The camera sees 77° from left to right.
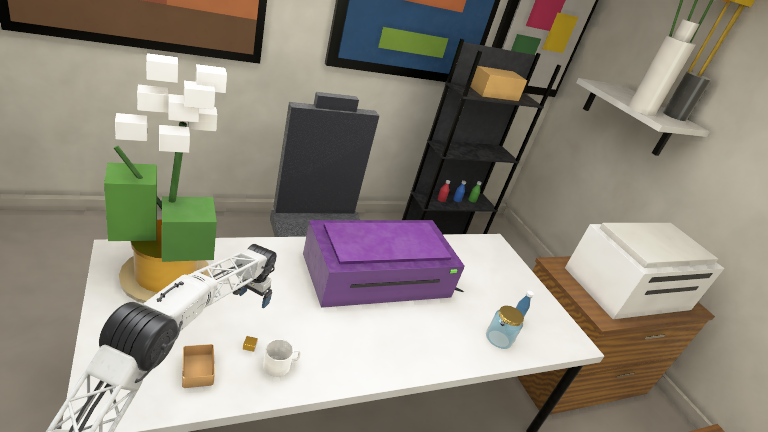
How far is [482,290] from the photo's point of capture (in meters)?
2.696

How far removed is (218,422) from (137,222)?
86.0 cm

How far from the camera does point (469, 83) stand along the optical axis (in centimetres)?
321.7

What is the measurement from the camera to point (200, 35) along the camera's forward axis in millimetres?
3115

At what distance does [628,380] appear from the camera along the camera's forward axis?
316.2 cm

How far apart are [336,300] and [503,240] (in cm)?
138.6

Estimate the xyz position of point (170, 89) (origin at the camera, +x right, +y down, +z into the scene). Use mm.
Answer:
(-1466, -869, 3333)

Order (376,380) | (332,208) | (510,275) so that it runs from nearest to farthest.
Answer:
(376,380)
(510,275)
(332,208)

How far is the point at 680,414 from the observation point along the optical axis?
3337 mm

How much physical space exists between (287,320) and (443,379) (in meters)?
0.732

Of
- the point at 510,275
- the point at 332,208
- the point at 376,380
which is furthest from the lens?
the point at 332,208

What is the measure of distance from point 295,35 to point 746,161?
3.054 m

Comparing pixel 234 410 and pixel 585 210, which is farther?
pixel 585 210

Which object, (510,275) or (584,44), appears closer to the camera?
(510,275)

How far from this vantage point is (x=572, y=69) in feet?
14.180

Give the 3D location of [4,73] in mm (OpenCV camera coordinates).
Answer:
(-2308, -867, 2952)

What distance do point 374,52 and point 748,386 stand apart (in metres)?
3.309

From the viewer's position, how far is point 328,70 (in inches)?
143.21

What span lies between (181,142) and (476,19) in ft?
8.998

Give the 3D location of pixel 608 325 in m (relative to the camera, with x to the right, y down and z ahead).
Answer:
(1.232, 0.601, 2.664)

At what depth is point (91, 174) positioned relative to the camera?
11.440 feet

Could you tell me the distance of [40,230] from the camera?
328.8 cm

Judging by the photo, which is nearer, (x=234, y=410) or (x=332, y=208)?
(x=234, y=410)
